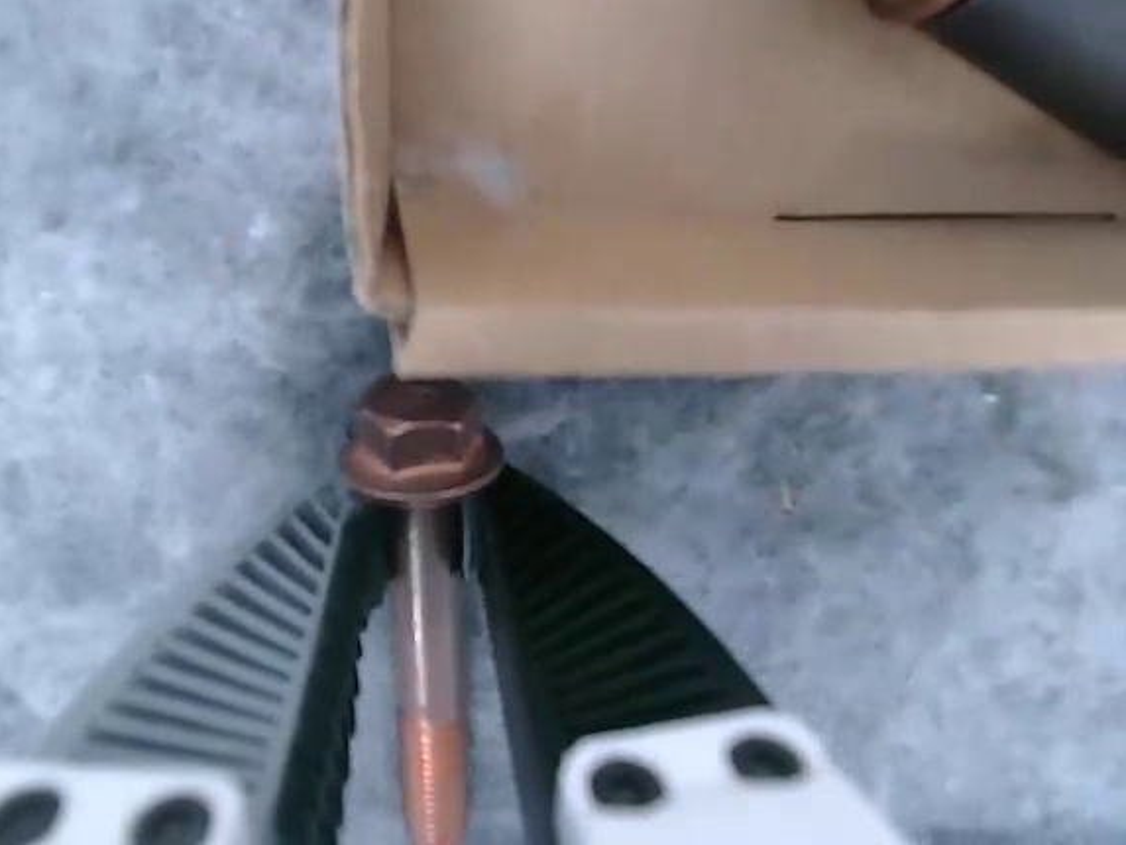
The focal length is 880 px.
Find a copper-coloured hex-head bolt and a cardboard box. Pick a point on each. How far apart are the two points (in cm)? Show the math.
Copper-coloured hex-head bolt: pixel (421, 450), depth ≈ 10.6 cm
Cardboard box: pixel (618, 103), depth ≈ 10.7 cm
Gap in the image plane ≈ 4.8 cm
Depth gap = 10.7 - 10.6 = 0.1 cm
Distance = √(gap in the image plane² + depth gap²) = √(4.8² + 0.1²) = 4.8 cm
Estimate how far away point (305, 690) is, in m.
0.087
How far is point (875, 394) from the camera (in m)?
0.126
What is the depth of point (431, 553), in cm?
11.5
